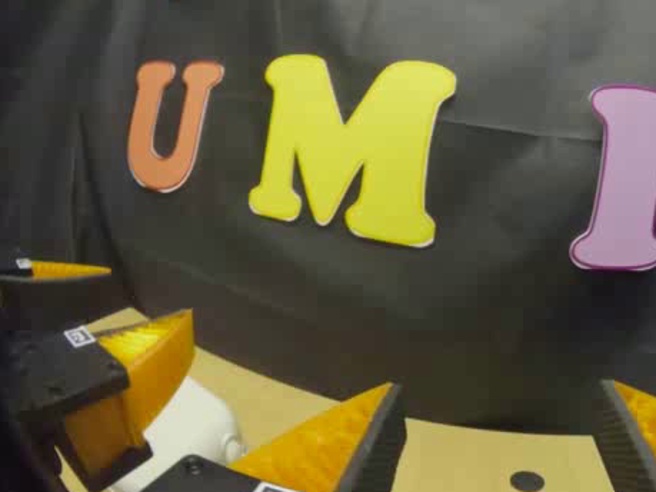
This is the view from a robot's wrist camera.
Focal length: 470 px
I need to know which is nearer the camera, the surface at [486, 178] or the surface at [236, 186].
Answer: the surface at [486, 178]
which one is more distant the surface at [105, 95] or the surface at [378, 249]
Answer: the surface at [105, 95]
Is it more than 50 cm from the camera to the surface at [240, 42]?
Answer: yes
